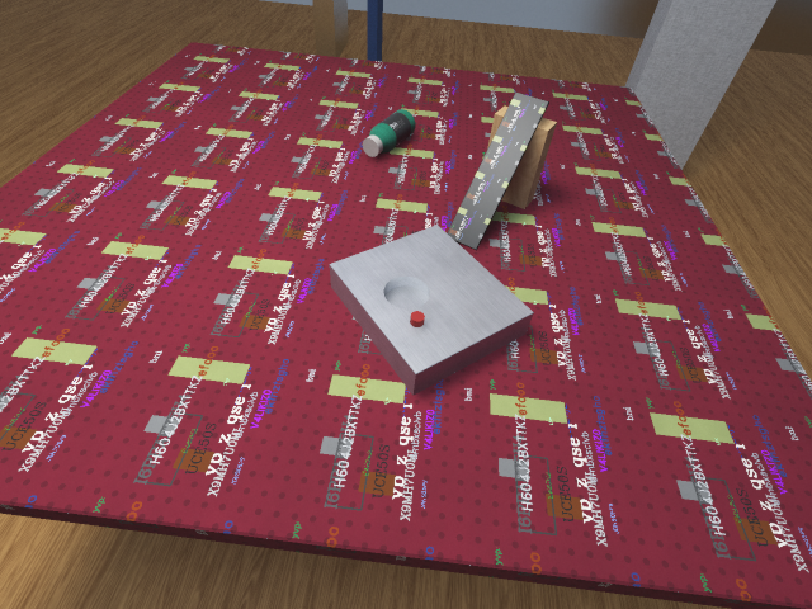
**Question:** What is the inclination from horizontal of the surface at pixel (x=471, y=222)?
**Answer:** 43 degrees.

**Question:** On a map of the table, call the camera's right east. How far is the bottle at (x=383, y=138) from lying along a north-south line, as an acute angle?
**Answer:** 26 degrees.

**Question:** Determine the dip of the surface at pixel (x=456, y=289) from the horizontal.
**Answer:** 0 degrees.

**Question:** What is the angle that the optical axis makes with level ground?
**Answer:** 47 degrees.

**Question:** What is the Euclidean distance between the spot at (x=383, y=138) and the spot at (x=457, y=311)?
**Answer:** 37 centimetres.

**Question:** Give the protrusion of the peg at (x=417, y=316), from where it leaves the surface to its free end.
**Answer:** 1 centimetre.

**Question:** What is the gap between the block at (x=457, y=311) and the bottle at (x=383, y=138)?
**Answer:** 22 centimetres.

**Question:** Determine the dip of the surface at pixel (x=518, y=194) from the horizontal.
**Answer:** 90 degrees.

